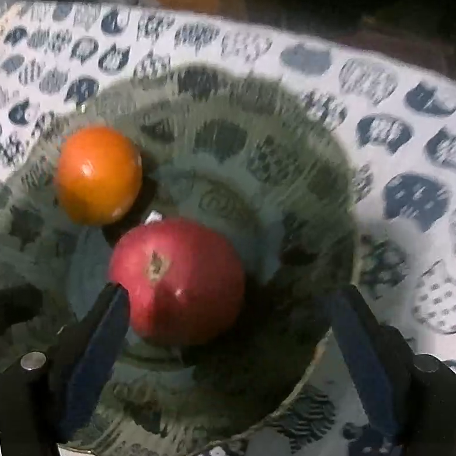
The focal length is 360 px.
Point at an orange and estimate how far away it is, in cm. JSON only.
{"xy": [100, 173], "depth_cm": 21.5}
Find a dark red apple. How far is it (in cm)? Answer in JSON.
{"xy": [181, 271], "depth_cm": 16.2}
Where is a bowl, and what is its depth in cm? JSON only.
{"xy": [236, 157], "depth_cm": 25.6}
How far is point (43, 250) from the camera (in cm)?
25.0
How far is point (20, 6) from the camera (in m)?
0.411
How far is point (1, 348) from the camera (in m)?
0.180
